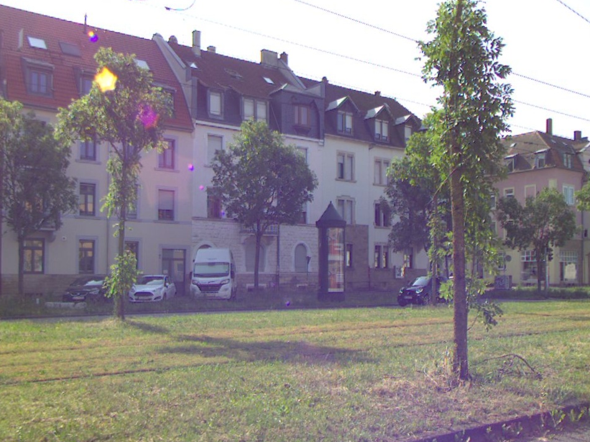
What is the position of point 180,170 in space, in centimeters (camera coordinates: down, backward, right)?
(-323, -4052, -765)

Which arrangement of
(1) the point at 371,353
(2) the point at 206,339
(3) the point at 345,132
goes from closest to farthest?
(1) the point at 371,353 < (2) the point at 206,339 < (3) the point at 345,132

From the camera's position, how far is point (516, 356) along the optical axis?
28.7 feet

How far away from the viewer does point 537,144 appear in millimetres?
69432

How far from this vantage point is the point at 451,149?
7374 mm

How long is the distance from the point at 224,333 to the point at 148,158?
2885 cm

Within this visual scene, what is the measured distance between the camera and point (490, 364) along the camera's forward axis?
7.40 m

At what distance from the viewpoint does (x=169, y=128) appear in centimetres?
4015

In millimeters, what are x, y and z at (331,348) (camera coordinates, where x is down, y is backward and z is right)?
(1985, -9859, 583)

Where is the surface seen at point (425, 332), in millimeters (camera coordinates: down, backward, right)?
(2175, -12491, 2633)

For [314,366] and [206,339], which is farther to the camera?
[206,339]

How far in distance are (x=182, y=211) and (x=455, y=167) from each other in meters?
34.3

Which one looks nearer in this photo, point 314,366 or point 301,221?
point 314,366

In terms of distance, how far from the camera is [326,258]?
33.7 meters

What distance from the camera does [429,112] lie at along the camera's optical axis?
7.48 metres

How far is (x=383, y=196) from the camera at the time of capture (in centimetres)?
5224

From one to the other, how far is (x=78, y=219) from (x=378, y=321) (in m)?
26.1

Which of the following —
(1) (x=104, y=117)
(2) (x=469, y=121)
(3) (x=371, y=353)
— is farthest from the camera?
(1) (x=104, y=117)

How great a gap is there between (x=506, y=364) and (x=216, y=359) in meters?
3.82

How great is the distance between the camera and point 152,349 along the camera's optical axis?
9.75 metres

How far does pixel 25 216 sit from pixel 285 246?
22.0 metres

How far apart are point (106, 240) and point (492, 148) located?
108 feet
